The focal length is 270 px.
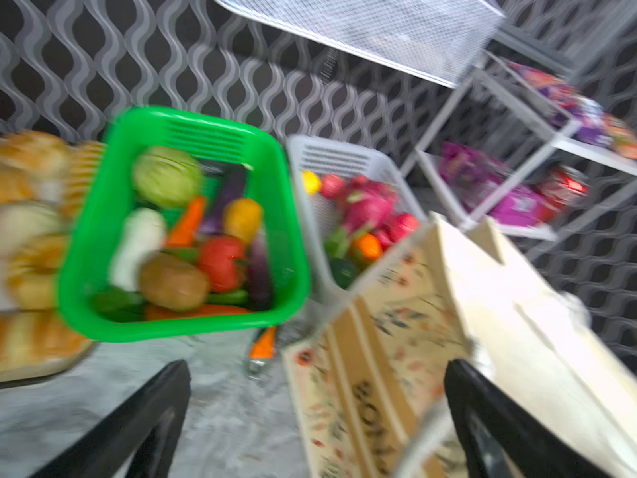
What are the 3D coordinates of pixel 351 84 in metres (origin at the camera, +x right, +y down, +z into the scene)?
(0.068, -0.297, 0.532)

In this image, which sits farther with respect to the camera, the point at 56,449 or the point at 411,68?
the point at 411,68

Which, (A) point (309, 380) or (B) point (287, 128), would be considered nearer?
(A) point (309, 380)

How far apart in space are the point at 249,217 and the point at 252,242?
4.2 centimetres

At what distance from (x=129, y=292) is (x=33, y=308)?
9.1 centimetres

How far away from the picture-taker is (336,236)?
0.519 metres

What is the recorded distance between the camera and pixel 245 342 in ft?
1.266

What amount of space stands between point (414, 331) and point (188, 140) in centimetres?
48.0

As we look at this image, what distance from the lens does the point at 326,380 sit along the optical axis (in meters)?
0.350

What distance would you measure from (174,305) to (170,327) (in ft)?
0.140

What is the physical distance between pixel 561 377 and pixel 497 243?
10.7cm

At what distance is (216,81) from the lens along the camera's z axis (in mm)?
454

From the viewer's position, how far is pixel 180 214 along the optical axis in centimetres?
44.3

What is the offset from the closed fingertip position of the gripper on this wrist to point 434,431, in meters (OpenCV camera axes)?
(0.080, 0.077, 0.092)

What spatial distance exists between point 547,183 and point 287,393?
579 mm

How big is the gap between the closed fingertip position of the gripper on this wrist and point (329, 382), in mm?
277

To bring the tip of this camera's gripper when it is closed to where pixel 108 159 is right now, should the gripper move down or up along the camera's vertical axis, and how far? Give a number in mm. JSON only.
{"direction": "up", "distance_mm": 145}

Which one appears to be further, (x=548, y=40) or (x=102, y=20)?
(x=548, y=40)

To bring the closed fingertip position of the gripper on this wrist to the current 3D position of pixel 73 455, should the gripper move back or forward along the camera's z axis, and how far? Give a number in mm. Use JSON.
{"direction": "back", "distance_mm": 42}

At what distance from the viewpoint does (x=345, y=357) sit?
308 mm

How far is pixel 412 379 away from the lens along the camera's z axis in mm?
226

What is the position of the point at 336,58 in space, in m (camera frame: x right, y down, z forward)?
(0.034, -0.318, 0.486)

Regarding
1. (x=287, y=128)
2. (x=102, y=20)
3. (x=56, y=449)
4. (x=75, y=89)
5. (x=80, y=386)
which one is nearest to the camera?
(x=56, y=449)

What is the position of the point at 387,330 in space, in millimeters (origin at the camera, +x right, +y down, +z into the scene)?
(65, 80, 257)

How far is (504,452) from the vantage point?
0.240 ft

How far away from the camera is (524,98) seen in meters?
0.395

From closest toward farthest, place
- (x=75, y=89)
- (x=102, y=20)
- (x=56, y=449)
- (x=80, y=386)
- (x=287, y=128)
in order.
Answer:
1. (x=56, y=449)
2. (x=80, y=386)
3. (x=102, y=20)
4. (x=75, y=89)
5. (x=287, y=128)
